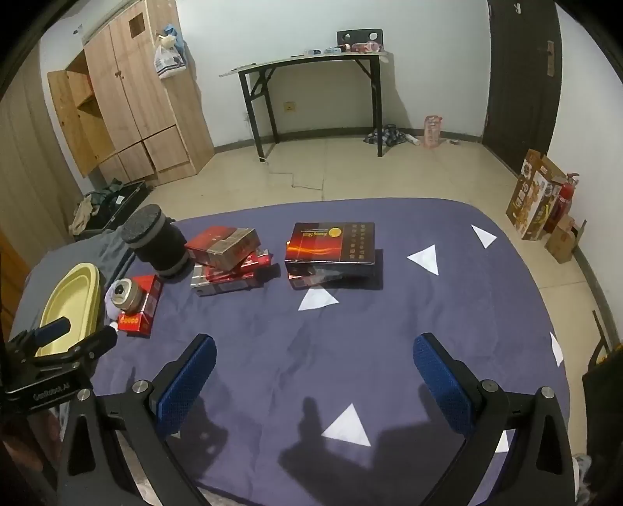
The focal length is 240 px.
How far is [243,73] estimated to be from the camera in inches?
48.55

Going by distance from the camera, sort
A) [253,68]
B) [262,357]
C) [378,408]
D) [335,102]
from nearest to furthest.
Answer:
[378,408] → [262,357] → [253,68] → [335,102]

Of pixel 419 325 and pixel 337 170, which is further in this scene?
pixel 337 170

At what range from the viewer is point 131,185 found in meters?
1.63

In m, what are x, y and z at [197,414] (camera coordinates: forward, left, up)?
(0.202, 0.120, -0.164)

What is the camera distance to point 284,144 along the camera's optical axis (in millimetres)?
1824

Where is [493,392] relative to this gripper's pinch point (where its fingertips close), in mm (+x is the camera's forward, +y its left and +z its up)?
(-72, -64, -9)

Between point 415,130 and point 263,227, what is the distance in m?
1.87

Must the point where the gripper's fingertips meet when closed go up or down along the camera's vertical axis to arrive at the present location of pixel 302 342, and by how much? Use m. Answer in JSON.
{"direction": "down", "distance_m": 0.049}

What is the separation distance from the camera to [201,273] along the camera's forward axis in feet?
1.01

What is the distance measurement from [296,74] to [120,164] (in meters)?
1.71

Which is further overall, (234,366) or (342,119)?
(342,119)

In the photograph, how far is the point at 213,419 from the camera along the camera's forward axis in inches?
7.82

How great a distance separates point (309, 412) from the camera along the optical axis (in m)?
0.20

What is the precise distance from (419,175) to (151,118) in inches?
78.54

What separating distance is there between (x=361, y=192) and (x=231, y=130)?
1.36 m

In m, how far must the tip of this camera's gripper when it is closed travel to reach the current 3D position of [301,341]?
0.13

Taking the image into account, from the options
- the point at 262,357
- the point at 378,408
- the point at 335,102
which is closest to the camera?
the point at 378,408

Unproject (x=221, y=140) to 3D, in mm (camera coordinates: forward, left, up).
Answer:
(1891, 796, 1103)

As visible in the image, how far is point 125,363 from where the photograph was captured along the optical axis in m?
0.25

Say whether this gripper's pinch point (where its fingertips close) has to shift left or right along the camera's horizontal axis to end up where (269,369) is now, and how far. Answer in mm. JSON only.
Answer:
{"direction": "left", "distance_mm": 43}

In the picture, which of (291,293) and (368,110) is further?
(368,110)

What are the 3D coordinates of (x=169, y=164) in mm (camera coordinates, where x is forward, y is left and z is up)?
(1637, 1156, 806)

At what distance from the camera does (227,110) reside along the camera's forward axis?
66.44 inches

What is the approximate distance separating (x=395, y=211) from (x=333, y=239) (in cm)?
15.0

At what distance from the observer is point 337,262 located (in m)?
0.26

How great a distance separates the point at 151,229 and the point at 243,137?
1.96 meters
